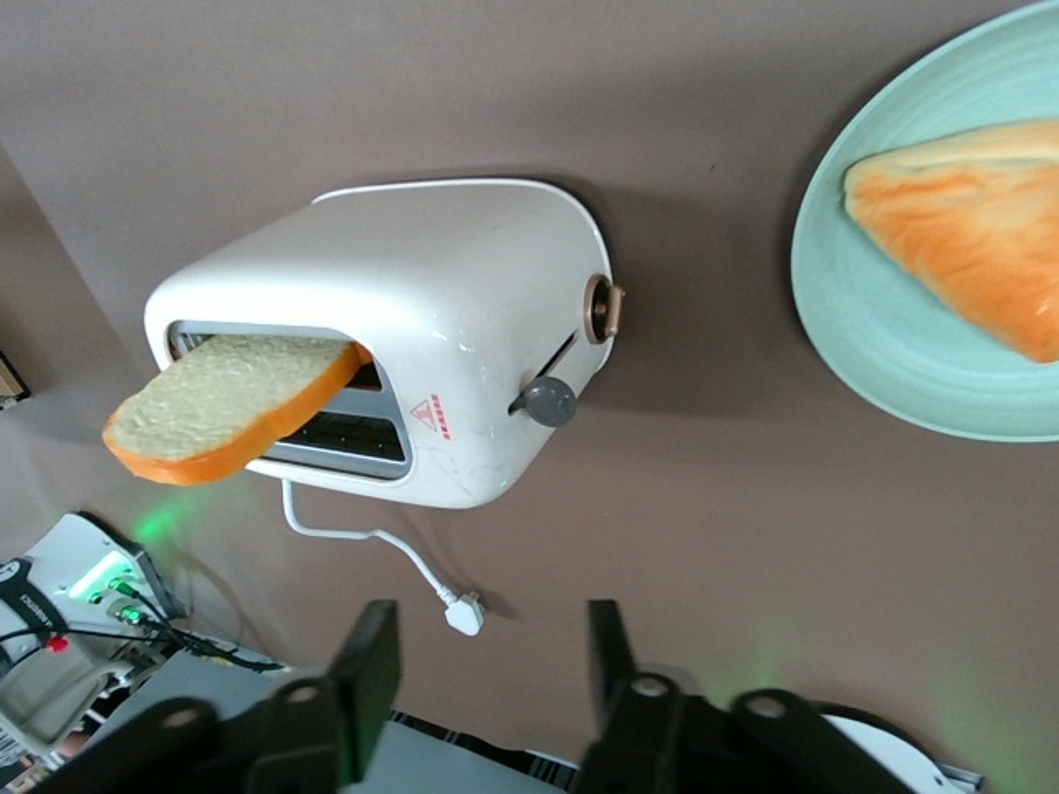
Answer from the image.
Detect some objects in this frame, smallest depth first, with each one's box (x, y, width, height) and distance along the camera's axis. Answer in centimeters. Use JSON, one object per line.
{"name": "bread slice", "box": [844, 119, 215, 243], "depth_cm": 26.1}
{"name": "white toaster", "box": [146, 179, 478, 329], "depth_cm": 27.1}
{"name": "bread slice", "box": [103, 336, 264, 149], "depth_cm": 28.6}
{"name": "light green plate", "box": [793, 2, 266, 440], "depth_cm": 33.8}

